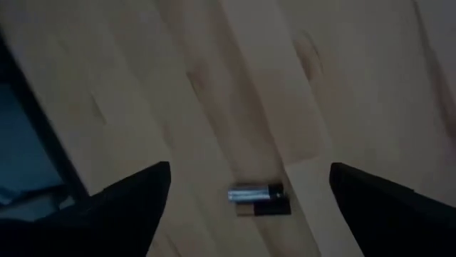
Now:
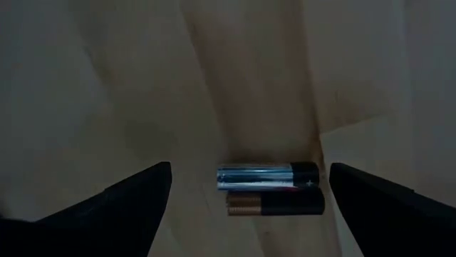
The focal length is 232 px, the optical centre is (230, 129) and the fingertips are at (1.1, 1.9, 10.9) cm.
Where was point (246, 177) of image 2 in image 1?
[244, 193]
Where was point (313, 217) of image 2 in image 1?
[290, 218]
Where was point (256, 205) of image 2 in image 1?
[251, 209]
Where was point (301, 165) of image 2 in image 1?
[273, 185]
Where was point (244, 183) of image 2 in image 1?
[243, 197]
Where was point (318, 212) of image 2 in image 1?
[288, 212]
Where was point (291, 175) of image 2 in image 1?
[268, 190]
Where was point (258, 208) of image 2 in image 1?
[253, 211]
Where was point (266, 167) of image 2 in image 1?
[254, 187]
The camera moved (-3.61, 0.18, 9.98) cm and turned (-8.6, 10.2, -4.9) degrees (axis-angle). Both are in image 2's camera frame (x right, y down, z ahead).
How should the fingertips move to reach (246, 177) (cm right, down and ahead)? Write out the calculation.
In image 1: (244, 193)
Lens distortion: small
With the camera's turn undone = (244, 193) rotated by (8.6, -10.2, 4.9) degrees = (199, 156)
Parallax in x = 199 − 246 = -47 px
Pixels from centre = 199 − 230 = -31 px
Depth = (focal length × move right − pixels from centre × move ahead) / parallax = (232 × (-3.61) − (-31) × 9.98) / (-47) = (-837.52 − (-309.38)) / (-47) = -528.14 / (-47) = 11.2 cm
Right of the camera = (x − centre x) × depth / focal length = (246 − 230) × 11.2 / 232 = 0.8 cm
Down from the camera = (y − centre y) × depth / focal length = (177 − 129) × 11.2 / 232 = 2.3 cm
Offset = (right, down, depth) − fingertips = (0.8, 2.3, 11.2) − (1.1, 1.9, 10.9) = (-0.3, 0.4, 0.3) cm
If I closed now, would that point be between the fingertips? yes
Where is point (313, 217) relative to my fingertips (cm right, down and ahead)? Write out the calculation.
In image 1: (290, 218)
Lens distortion: small
With the camera's turn undone = (290, 218) rotated by (8.6, -10.2, 4.9) degrees = (240, 181)
Parallax in x = 240 − 313 = -73 px
Pixels from centre = 240 − 230 = 10 px
Depth = (focal length × move right − pixels from centre × move ahead) / parallax = (232 × (-3.61) − 10 × 9.98) / (-73) = (-837.52 − 99.8) / (-73) = -937.32 / (-73) = 12.8 cm
Right of the camera = (x − centre x) × depth / focal length = (313 − 230) × 12.8 / 232 = 4.6 cm
Down from the camera = (y − centre y) × depth / focal length = (217 − 129) × 12.8 / 232 = 4.9 cm
Offset = (right, down, depth) − fingertips = (4.6, 4.9, 12.8) − (1.1, 1.9, 10.9) = (3.5, 3.0, 1.9) cm
If I closed now, would that point be between the fingertips? no
